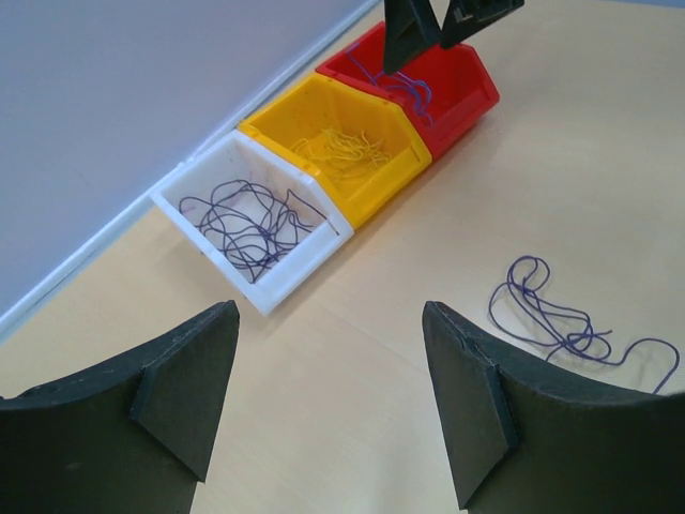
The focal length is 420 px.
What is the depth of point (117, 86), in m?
0.48
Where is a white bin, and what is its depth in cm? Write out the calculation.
Location: (293, 277)
Opposite edges: (206, 255), (299, 169)
Apparent size = sqrt((299 - 206)^2 + (255 - 169)^2) = 127 px
Real size: about 11.9 cm
Distance = focal length * real size / apparent size = 420 * 11.9 / 127 = 39.4 cm
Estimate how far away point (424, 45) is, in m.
0.34
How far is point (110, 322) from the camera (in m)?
0.45
